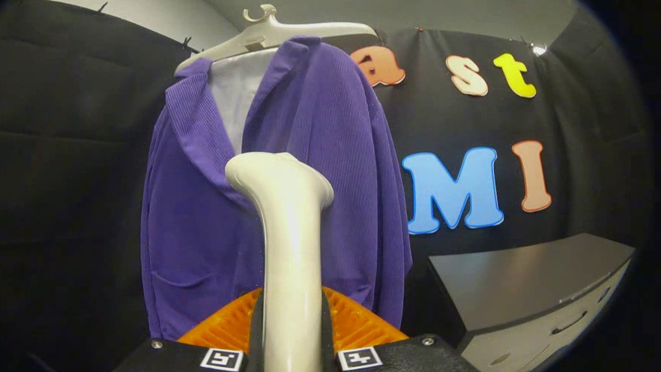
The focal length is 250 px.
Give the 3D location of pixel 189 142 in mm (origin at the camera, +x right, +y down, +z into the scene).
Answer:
(-177, -63, 270)

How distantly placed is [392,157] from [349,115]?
83mm

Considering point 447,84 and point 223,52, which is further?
point 447,84

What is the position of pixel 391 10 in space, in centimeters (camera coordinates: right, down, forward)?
(83.7, -231.1, 210.5)

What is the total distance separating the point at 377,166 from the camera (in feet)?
0.91

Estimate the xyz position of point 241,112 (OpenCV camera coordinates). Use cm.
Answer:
(-12.0, -11.7, 31.0)

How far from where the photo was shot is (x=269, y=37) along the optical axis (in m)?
0.34

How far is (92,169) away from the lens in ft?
1.69

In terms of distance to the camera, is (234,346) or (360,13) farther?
(360,13)

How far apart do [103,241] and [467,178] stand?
1245mm

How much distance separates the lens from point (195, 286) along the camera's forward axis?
0.27 m

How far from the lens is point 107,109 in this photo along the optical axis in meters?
0.58

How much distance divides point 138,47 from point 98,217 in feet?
2.95

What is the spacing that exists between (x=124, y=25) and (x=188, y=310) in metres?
1.35

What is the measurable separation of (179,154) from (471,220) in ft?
2.76

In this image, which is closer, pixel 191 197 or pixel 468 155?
pixel 191 197

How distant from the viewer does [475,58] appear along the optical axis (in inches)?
32.34

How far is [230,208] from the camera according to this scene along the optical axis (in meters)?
0.27

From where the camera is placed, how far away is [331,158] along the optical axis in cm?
26.8

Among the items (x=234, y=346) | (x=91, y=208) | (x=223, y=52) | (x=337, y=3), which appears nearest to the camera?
(x=234, y=346)

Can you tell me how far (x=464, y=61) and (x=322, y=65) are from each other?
0.94m

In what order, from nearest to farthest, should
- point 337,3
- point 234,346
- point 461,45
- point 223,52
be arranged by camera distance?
point 234,346, point 223,52, point 461,45, point 337,3

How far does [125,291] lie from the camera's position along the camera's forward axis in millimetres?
542
